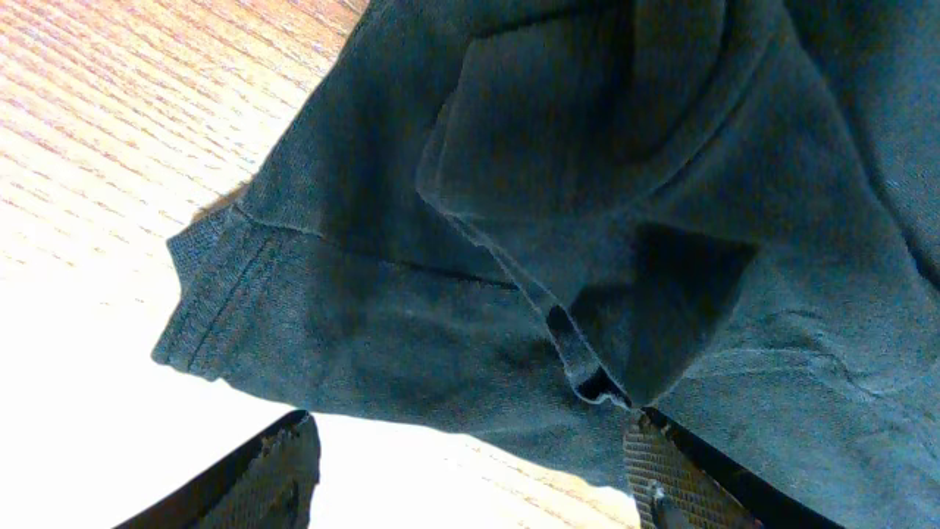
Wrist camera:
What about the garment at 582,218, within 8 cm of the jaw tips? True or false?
True.
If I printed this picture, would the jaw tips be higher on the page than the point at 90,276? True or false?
False.
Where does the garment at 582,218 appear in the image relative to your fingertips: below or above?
Above.
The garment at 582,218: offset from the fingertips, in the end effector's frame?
2.6 cm right / 3.3 cm up / 3.4 cm forward.
